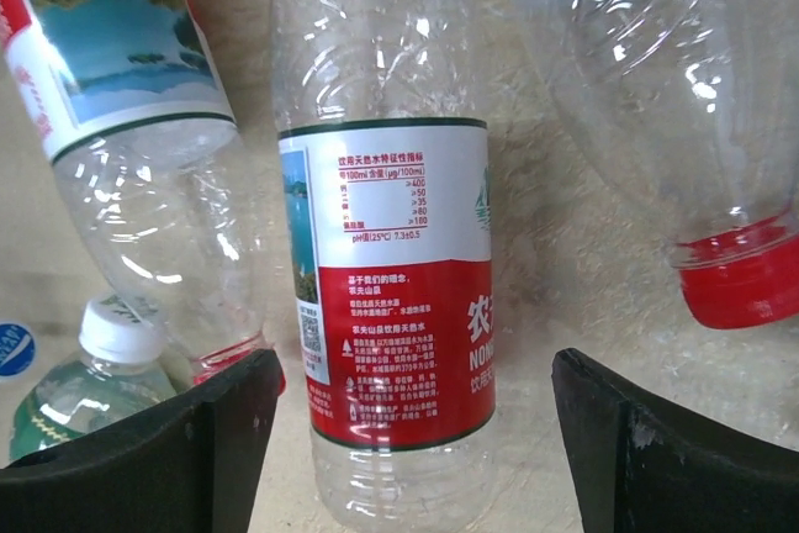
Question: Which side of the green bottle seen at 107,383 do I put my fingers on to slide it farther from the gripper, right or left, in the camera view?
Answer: right

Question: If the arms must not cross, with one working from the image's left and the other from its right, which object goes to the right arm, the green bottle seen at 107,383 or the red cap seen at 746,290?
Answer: the red cap

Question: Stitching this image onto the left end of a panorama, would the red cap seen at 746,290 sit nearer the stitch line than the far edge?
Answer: yes

